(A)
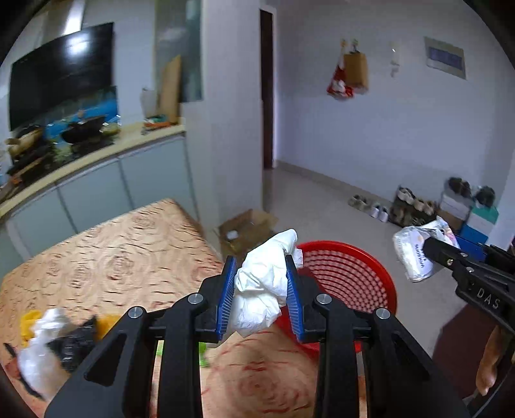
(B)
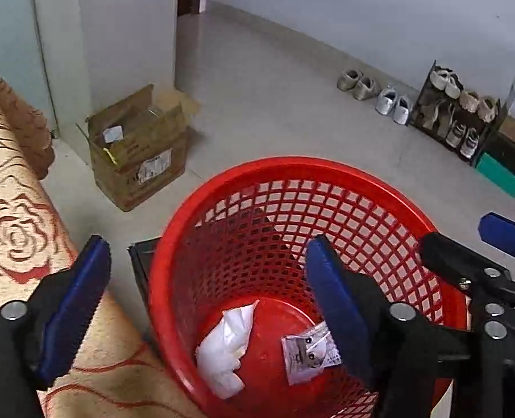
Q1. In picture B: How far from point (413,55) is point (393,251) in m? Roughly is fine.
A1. about 1.66 m

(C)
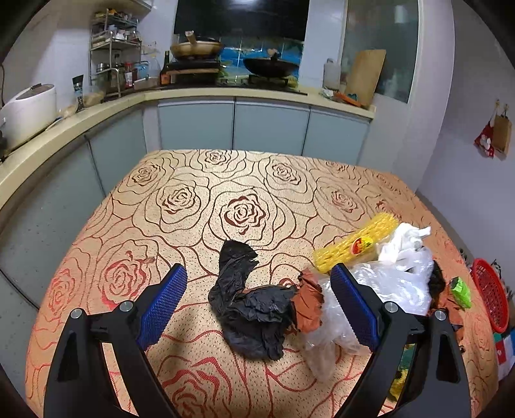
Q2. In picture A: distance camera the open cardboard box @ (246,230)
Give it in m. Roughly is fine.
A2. about 1.08 m

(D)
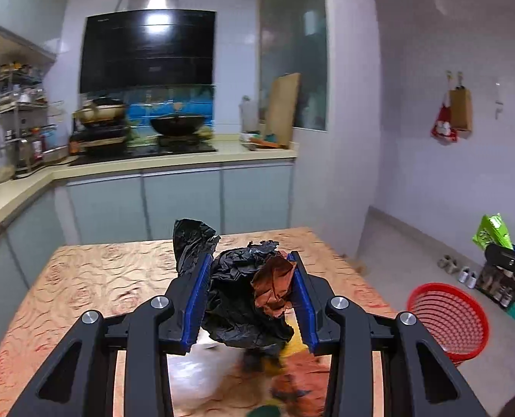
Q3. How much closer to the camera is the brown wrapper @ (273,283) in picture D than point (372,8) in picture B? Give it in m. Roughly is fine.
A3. 1.41 m

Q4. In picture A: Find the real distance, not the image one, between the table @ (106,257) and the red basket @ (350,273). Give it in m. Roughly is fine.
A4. about 0.47 m

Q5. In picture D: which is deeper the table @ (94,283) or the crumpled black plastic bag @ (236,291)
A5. the table

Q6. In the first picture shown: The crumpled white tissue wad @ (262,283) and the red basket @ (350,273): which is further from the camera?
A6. the red basket

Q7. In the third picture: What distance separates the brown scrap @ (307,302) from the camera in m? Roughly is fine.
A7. about 0.10 m

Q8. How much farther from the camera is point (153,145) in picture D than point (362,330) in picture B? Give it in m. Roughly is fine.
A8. 1.11 m

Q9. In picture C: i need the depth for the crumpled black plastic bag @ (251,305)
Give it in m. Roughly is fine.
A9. about 0.11 m

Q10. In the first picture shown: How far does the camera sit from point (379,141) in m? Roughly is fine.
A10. about 1.45 m

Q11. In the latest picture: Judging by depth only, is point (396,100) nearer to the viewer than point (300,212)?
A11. no

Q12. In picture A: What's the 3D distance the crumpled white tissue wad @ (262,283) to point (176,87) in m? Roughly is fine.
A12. about 1.09 m

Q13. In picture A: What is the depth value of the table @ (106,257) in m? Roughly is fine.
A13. about 0.29 m

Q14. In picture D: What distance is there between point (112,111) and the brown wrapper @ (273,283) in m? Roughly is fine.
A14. about 1.19 m

